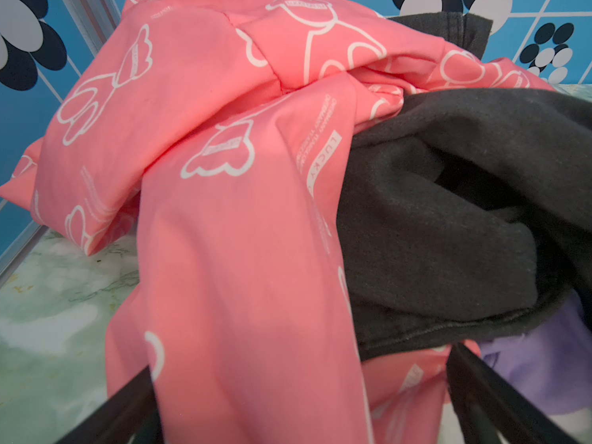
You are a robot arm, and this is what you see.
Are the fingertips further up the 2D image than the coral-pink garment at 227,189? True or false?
false

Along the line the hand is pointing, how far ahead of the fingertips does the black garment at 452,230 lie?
approx. 3.7 cm

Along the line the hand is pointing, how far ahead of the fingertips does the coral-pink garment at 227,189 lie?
approx. 1.6 cm

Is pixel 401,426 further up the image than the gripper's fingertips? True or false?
false

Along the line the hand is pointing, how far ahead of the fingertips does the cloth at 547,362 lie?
approx. 3.2 cm

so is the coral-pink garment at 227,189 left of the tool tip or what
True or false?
true

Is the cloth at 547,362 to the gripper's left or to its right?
right

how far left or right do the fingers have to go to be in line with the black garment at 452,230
right 6.2 cm

